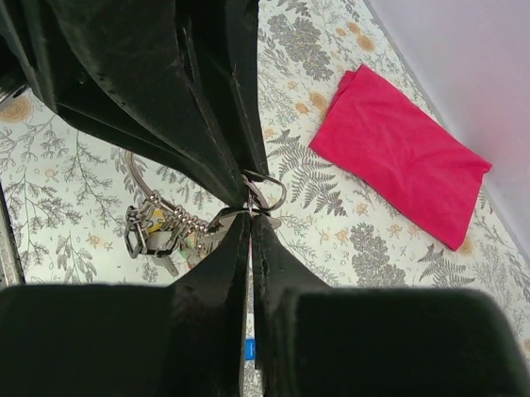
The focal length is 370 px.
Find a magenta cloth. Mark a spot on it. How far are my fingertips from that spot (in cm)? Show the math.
Where the fingertips would meet: at (252, 221), depth ≈ 14.9 cm
Magenta cloth: at (375, 135), depth ≈ 59.2 cm
Forward = object depth - fingertip depth = 59.2 - 14.9 = 44.3 cm
Right of the fingertips ≈ 19.6 cm
Down from the fingertips ≈ -8.2 cm
Distance = √(forward² + right² + down²) = √(44.3² + 19.6² + (-8.2)²) = 49.1 cm
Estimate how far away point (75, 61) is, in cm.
9.0
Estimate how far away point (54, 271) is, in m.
0.386
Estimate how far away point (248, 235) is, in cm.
11.9
